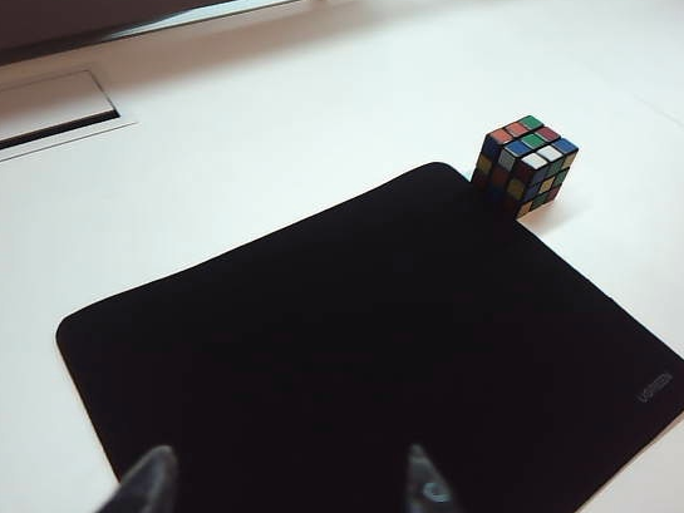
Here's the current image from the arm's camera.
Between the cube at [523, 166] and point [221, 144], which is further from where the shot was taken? Point [221, 144].
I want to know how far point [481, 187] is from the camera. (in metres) 0.520 metres.
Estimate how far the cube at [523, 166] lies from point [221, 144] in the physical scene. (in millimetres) 277 millimetres.
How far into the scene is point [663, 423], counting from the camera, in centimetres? 38.4 centimetres.
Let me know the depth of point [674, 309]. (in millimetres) 455 millimetres.
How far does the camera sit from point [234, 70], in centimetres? 62.8 centimetres.
